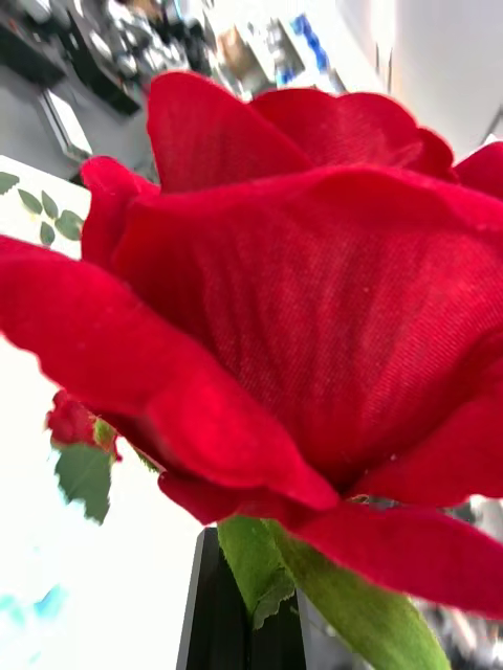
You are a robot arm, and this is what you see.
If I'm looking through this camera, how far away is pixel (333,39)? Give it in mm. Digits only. 5132
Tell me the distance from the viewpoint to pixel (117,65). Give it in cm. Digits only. 348.5
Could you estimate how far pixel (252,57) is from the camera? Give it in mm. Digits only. 5497
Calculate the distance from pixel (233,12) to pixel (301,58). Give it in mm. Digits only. 1063
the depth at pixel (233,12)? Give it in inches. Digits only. 208.2
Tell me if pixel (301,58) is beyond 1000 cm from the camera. no
